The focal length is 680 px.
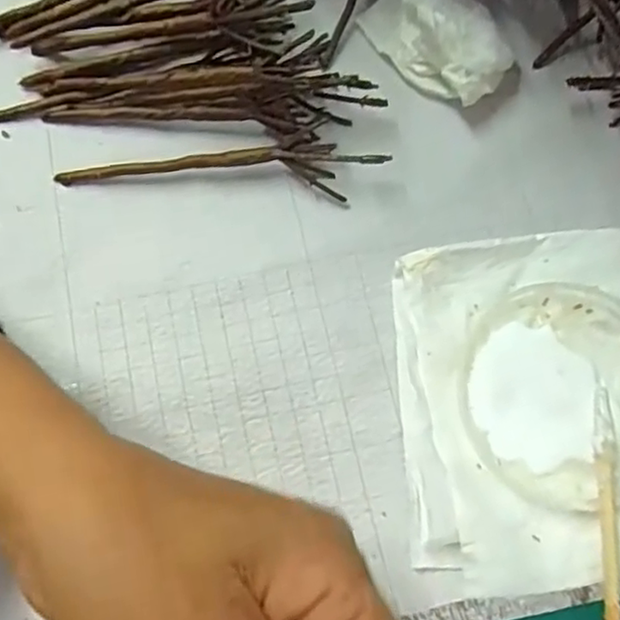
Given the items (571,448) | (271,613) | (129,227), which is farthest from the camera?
(129,227)

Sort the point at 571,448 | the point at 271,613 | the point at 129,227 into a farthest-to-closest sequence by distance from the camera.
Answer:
the point at 129,227, the point at 571,448, the point at 271,613

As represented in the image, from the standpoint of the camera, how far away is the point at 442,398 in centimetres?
26.7

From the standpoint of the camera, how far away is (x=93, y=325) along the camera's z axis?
0.281 m

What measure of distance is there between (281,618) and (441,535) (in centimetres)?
9.6

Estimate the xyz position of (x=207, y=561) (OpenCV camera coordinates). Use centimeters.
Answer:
(-2.4, 5.8, 15.6)

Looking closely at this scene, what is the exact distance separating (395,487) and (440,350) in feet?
0.187

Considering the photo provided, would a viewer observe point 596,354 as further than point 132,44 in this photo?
No

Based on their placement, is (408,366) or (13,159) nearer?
(408,366)

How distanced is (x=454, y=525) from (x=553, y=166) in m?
0.159

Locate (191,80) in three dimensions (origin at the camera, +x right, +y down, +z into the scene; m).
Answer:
(-0.051, -0.100, 0.297)

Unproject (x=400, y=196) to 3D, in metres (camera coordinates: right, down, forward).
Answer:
(0.039, -0.050, 0.299)

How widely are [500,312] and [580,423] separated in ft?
0.177

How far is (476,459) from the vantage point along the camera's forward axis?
0.259m

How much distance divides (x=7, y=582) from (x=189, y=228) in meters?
0.152

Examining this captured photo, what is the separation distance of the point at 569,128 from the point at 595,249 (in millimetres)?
59

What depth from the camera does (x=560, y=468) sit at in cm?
26.1

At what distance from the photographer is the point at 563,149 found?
29.9 cm

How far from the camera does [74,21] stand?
0.314 m

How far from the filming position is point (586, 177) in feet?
0.972

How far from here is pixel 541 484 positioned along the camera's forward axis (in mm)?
259

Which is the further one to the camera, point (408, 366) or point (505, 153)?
point (505, 153)

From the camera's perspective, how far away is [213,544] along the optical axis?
159 millimetres
